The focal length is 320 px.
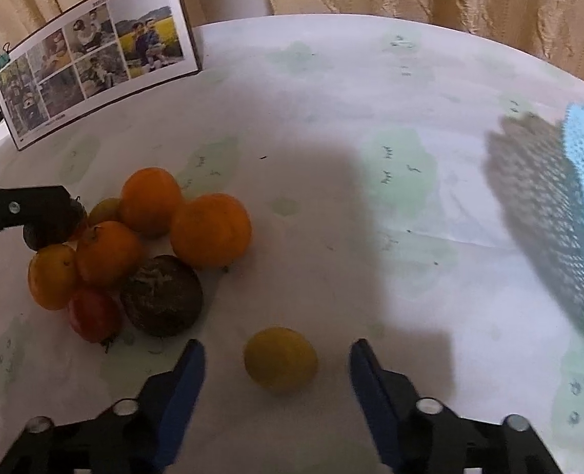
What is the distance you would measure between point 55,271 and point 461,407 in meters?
0.204

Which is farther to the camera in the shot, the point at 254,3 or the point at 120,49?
the point at 254,3

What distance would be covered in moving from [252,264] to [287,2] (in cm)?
54.7

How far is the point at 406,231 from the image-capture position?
0.152 meters

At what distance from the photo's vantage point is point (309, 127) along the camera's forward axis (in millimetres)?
210

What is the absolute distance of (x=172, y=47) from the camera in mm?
282

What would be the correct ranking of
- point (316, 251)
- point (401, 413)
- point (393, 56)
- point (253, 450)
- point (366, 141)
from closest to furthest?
1. point (401, 413)
2. point (253, 450)
3. point (316, 251)
4. point (366, 141)
5. point (393, 56)

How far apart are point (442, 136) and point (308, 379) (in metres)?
0.178

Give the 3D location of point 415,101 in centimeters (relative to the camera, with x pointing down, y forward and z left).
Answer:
(-10.8, 21.9, -9.7)

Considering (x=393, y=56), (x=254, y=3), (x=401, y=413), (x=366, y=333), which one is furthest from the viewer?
(x=254, y=3)

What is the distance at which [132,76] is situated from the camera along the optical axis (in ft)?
0.961

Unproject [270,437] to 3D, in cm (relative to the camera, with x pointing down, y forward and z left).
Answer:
(7.8, 10.5, 0.8)

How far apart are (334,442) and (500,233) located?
0.134m

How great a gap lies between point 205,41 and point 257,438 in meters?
0.419

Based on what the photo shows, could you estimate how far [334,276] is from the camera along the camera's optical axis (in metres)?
0.143

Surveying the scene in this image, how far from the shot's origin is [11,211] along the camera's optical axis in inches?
4.06

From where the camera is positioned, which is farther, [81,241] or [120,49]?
[120,49]

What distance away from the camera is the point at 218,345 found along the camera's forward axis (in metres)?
0.131

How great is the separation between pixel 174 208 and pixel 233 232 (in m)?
0.050

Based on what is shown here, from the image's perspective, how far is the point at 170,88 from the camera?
29.1 centimetres

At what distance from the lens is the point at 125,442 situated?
5.5 cm

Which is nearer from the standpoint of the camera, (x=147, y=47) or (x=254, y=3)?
(x=147, y=47)

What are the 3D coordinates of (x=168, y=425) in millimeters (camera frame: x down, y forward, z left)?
(49, 68, 32)
